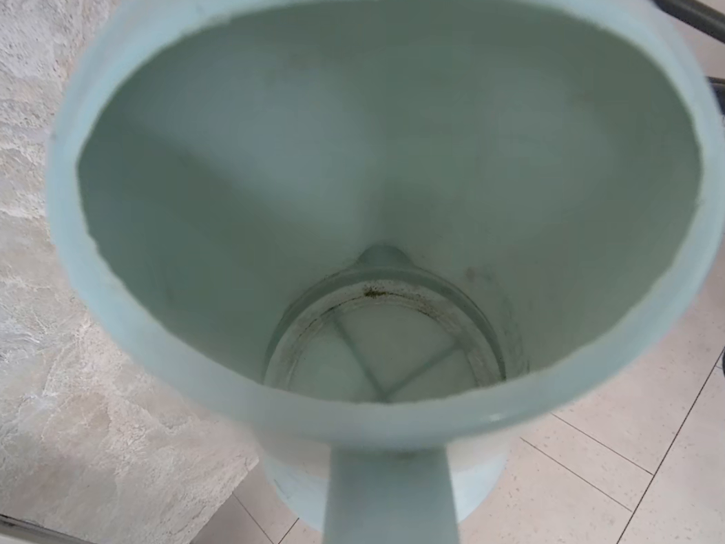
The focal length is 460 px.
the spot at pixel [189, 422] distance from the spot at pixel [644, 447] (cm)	41
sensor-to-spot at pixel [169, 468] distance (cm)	40
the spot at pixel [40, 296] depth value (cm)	30
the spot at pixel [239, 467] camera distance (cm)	46
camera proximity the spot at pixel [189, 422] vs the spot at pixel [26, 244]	spot at pixel [26, 244]
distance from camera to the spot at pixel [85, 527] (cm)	37
